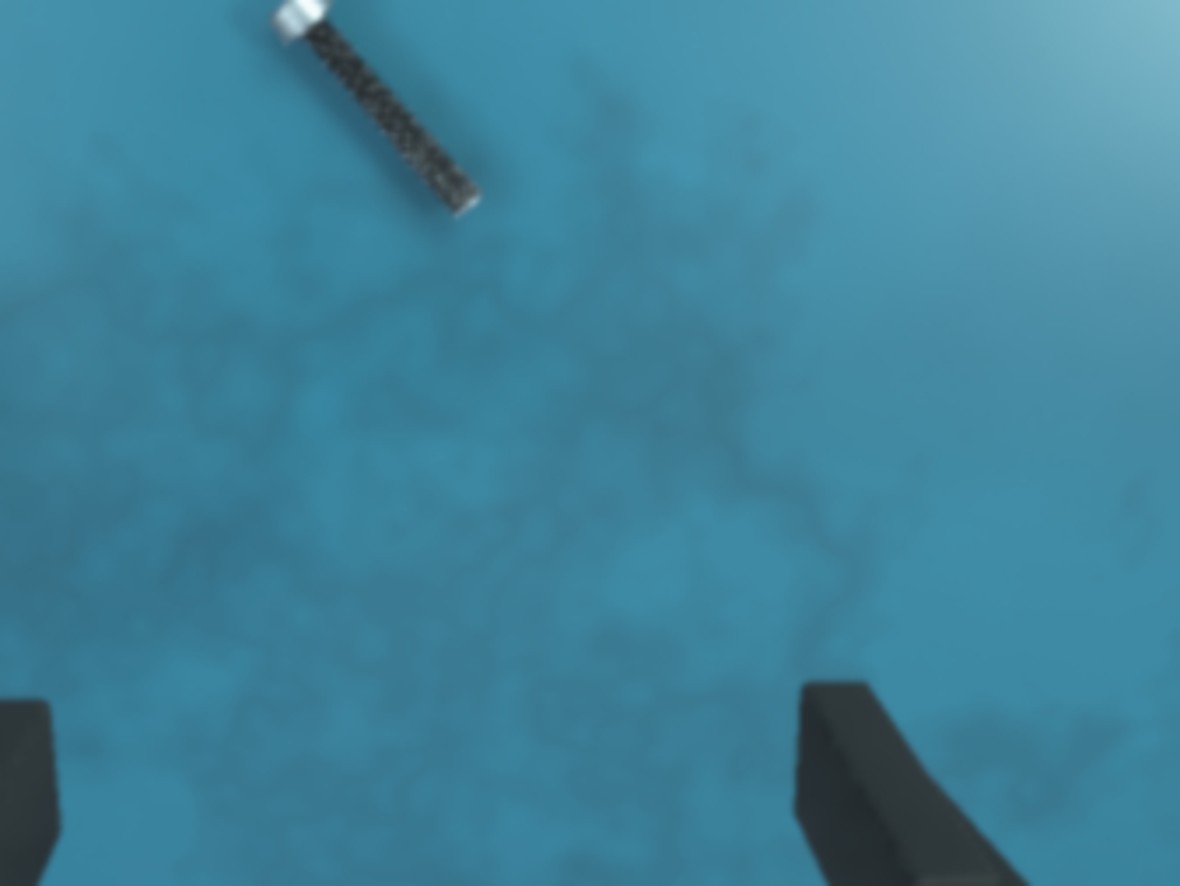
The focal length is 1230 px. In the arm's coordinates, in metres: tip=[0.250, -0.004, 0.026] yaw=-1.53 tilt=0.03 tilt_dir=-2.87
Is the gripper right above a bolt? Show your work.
Bolt: at (372, 96)
Spot straight below the gripper: (420, 478)
Error right in the image ~ -0.006 m
Error up in the image ~ 0.060 m
Image right, in the arm's axes = (cos(yaw), sin(yaw)) = (cos(-1.53), sin(-1.53)) = (0.041, -0.999)
Image up, in the arm's axes = (-sin(yaw), cos(yaw)) = (0.999, 0.041)
Move = error right * image right + error up * image up = -0.006 * (0.041, -0.999) + 0.060 * (0.999, 0.041) = (0.060, 0.008) m
Goal = tip + move = (0.250, -0.004) + (0.060, 0.008) = (0.310, 0.004) m
Distance to move = sqrt(0.060**2 + 0.008**2) = 0.061 m
Lined up (within 0.02 m)? 0.061 >= 0.02, so no
